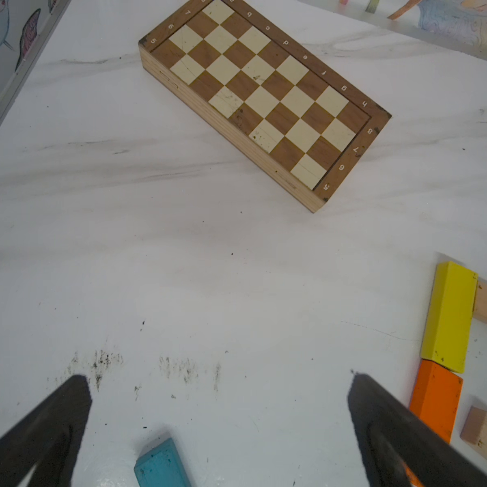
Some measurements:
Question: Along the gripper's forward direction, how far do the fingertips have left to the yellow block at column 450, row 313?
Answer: 127 mm

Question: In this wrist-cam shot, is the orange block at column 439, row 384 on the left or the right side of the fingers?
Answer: right

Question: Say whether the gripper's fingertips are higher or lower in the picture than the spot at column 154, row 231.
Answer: lower

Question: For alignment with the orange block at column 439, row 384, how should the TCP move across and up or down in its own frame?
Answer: 184 mm to the right and 119 mm down

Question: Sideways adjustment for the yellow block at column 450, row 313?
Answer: 206 mm to the right

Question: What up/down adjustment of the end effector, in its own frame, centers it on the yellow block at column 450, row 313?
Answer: 80 mm down

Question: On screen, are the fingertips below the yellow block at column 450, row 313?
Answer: yes

